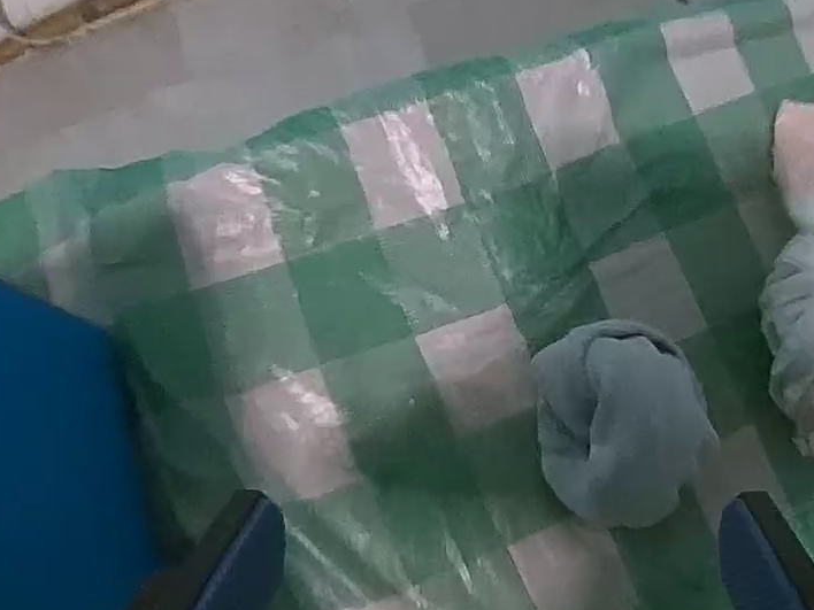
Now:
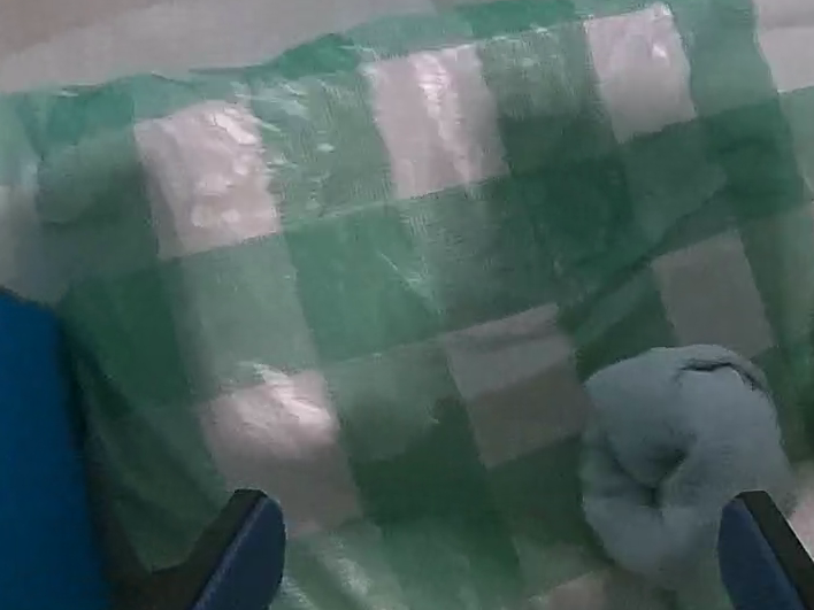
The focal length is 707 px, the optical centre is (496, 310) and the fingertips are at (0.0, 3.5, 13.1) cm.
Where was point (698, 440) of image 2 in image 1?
[607, 390]
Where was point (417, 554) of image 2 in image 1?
[406, 512]
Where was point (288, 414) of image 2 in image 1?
[298, 403]
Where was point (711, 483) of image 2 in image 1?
[619, 421]
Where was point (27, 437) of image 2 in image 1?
[92, 424]
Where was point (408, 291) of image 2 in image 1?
[388, 301]
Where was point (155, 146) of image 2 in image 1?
[183, 201]
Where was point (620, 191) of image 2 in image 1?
[556, 208]
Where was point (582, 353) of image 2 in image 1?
[532, 340]
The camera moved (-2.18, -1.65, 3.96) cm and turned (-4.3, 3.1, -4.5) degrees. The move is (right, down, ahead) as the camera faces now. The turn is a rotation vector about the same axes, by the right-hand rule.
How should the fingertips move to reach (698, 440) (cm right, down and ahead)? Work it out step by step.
Match in image 1: (607, 390)
Lens distortion: small
Corrected for the turn = (607, 390) rotated by (4.3, -3.1, 4.5) degrees = (563, 343)
Shift in x = 563 - 698 = -135 px
Pixels from centre = 563 - 496 = 67 px
Depth = (focal length * move right - pixels from centre * move ahead) / shift = (707 * (-2.18) - 67 * 3.96) / (-135) = (-1541.26 - 265.32) / (-135) = -1806.58 / (-135) = 13.4 cm
Right of the camera ~ 4.0 cm
Down from the camera ~ 2.5 cm
From the fingertips = (right, down, depth) - fingertips = (4.0, 2.5, 13.4) - (0.0, 3.5, 13.1) = (4.0, -1.0, 0.3) cm
Between the fingers? maybe
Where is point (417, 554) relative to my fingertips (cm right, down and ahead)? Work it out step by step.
Match in image 1: (406, 512)
Lens distortion: small
Corrected for the turn = (406, 512) rotated by (4.3, -3.1, 4.5) degrees = (355, 448)
Shift in y = 448 - 554 = -106 px
Pixels from centre = 448 - 310 = 138 px
Depth = (focal length * move down - pixels from centre * move ahead) / shift = (707 * (-1.65) - 138 * 3.96) / (-106) = (-1166.55 - 546.48) / (-106) = -1713.03 / (-106) = 16.2 cm
Right of the camera ~ -1.9 cm
Down from the camera ~ 5.9 cm
From the fingertips = (right, down, depth) - fingertips = (-1.9, 5.9, 16.2) - (0.0, 3.5, 13.1) = (-1.9, 2.4, 3.1) cm
Between the fingers? no
